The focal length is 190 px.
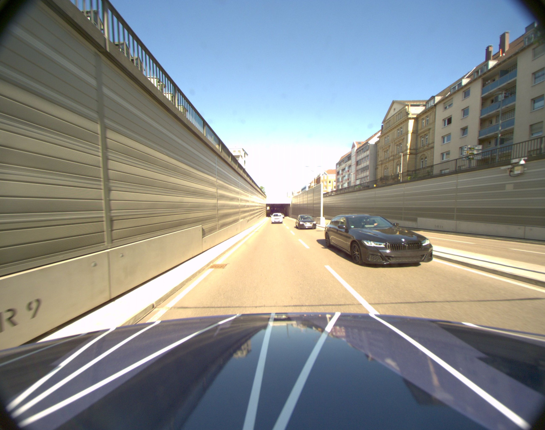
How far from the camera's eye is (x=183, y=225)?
5.73m

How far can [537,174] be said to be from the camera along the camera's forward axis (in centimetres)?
1026

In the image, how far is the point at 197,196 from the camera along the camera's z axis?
269 inches

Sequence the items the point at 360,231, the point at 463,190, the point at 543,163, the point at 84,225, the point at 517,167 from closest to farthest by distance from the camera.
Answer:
1. the point at 84,225
2. the point at 360,231
3. the point at 543,163
4. the point at 517,167
5. the point at 463,190

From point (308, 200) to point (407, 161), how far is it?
79.7ft

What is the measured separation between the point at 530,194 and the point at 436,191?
6230mm

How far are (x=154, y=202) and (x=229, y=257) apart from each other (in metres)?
3.91

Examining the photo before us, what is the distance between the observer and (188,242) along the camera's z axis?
602cm

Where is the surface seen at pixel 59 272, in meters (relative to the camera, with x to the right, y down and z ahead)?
(-2.74, 0.71, 2.45)

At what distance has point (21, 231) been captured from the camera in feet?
6.86

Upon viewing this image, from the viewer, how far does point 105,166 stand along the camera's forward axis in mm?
3125

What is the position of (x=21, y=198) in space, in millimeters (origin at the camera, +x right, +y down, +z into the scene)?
(-2769, -204, 2100)

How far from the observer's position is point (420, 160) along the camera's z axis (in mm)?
37964

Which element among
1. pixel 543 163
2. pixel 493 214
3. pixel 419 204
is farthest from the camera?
pixel 419 204

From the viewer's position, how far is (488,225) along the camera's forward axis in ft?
41.4

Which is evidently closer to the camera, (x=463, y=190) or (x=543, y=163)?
(x=543, y=163)

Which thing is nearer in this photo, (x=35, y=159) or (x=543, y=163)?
(x=35, y=159)

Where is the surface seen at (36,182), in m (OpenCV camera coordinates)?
(-2.76, -0.40, 2.23)

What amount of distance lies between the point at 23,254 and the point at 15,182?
78 centimetres

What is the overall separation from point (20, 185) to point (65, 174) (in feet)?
1.66

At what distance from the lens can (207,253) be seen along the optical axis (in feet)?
25.3

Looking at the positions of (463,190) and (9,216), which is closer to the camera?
(9,216)

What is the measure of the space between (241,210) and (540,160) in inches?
698
